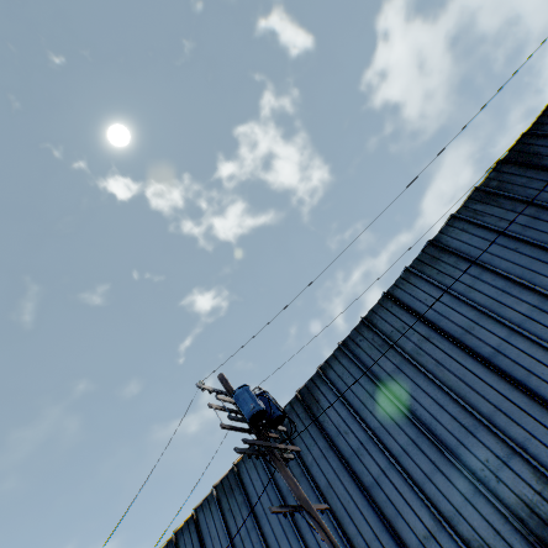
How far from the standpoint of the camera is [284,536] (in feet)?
46.1

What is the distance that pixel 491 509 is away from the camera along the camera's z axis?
10.5 metres

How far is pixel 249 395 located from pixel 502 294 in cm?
961

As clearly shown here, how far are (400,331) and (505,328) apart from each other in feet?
12.0

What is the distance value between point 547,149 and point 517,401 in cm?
986

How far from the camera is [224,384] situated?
10.4m

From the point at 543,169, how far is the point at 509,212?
2042 millimetres

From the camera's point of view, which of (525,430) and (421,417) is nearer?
(525,430)

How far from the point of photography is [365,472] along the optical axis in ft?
43.7

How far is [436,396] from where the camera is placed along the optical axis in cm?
1311

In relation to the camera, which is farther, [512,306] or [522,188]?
[522,188]

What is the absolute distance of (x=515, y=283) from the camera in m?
13.4

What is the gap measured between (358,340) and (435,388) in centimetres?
389

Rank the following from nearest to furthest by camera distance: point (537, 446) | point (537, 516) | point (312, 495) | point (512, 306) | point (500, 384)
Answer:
point (537, 516) → point (537, 446) → point (500, 384) → point (512, 306) → point (312, 495)

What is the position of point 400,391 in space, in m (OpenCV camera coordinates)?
(4.53, 4.24, 14.04)

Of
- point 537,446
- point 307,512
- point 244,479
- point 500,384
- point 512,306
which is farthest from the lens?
point 244,479

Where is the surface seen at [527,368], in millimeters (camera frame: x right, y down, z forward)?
(7574, 2839, 11766)

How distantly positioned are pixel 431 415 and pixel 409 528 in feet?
11.2

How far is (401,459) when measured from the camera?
41.9 ft

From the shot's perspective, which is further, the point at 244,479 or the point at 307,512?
the point at 244,479

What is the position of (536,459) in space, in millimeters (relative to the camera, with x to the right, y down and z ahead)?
(7013, 4983, 10464)

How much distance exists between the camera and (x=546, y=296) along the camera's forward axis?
1250cm

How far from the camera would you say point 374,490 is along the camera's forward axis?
12.8 metres
